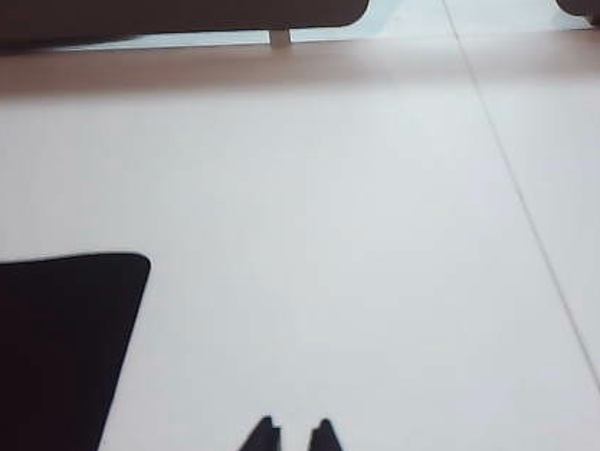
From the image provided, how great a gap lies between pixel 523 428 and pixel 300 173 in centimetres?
27.4

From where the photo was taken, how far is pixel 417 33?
2.431 ft

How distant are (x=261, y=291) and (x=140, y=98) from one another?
1.019 ft

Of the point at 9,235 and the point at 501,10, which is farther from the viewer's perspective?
the point at 501,10

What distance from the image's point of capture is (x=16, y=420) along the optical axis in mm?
376

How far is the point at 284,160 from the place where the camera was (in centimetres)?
55.7

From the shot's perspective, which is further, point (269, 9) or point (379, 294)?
point (269, 9)

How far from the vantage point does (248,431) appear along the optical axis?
358 mm

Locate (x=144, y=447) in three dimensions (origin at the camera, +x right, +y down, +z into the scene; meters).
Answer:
(-0.080, 0.115, 0.358)

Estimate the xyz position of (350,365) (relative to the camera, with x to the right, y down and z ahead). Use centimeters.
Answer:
(3.0, 8.1, 38.4)

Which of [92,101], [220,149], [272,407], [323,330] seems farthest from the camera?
[92,101]

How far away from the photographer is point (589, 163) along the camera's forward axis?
51.9cm

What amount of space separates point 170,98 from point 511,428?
1.505ft

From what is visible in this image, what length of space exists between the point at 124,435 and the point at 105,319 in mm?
88

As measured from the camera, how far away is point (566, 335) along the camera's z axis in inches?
15.18

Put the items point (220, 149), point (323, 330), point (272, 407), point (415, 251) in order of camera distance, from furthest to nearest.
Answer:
point (220, 149) → point (415, 251) → point (323, 330) → point (272, 407)

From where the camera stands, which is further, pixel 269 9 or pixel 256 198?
pixel 269 9

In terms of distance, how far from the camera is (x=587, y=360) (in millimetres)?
370

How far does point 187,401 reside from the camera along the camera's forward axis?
0.377 meters

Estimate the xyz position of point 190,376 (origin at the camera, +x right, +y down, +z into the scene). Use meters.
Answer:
(-0.062, 0.086, 0.390)

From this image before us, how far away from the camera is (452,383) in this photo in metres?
0.367

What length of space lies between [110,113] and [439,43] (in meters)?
0.358

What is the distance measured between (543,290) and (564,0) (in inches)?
16.34
